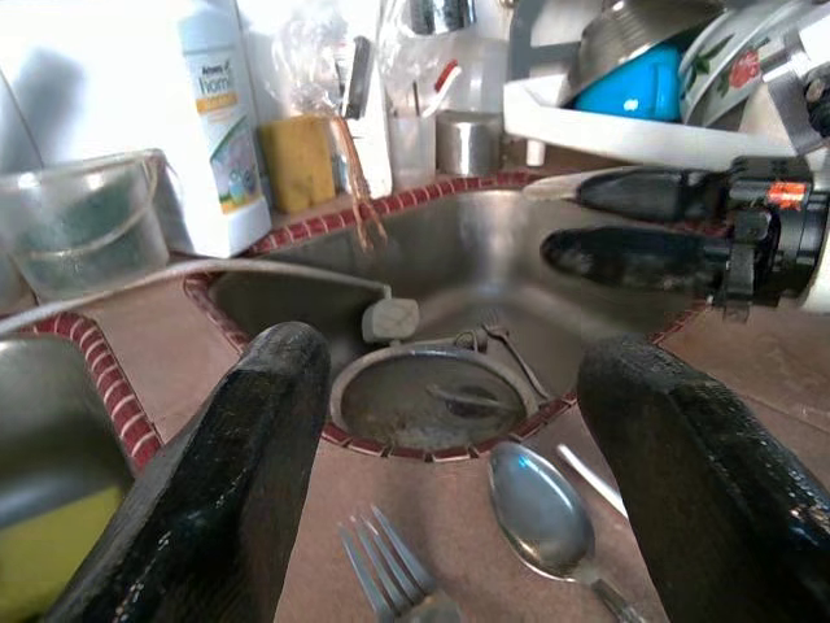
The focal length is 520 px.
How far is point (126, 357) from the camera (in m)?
0.338
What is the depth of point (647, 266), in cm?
22.4
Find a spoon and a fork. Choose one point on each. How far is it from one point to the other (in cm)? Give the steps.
Spoon: at (542, 518), depth ~ 19.8 cm
Fork: at (410, 597), depth ~ 18.7 cm
Offset in the image plane ~ 5.6 cm
Depth offset = 19.8 - 18.7 = 1.1 cm
Distance = sqrt(offset in the image plane**2 + depth offset**2) = sqrt(5.6**2 + 1.1**2) = 5.7 cm
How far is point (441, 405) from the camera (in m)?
0.520
